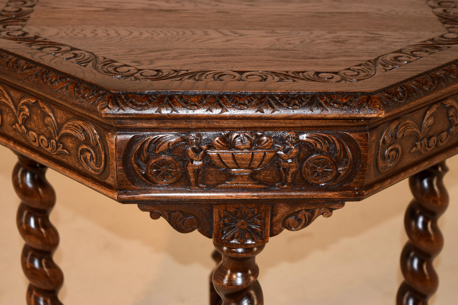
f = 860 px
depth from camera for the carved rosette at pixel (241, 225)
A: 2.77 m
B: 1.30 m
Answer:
B
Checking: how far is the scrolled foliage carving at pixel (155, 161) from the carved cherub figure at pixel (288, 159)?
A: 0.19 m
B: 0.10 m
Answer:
A
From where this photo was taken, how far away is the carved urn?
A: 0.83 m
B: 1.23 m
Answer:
B
